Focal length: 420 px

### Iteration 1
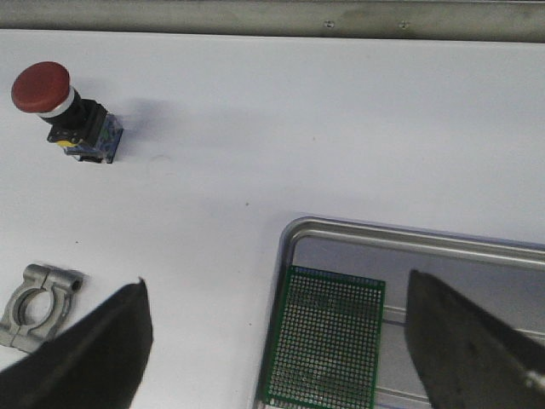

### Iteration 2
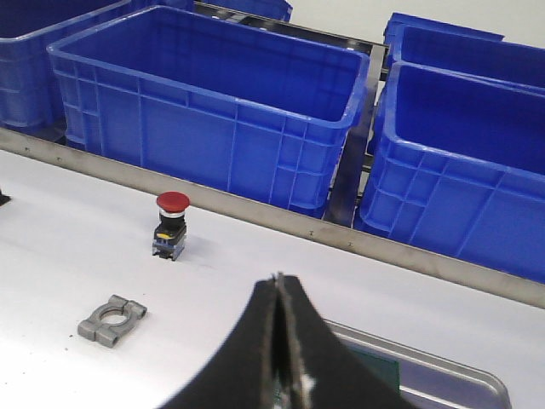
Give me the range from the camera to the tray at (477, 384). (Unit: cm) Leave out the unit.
41
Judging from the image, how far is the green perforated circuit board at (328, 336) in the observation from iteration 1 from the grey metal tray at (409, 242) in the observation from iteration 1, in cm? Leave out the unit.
8
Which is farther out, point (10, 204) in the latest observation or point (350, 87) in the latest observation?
point (350, 87) in the latest observation
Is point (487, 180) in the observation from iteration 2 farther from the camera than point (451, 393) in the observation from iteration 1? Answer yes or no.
yes
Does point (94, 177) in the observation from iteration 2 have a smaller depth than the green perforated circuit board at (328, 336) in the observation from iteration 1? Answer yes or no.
no
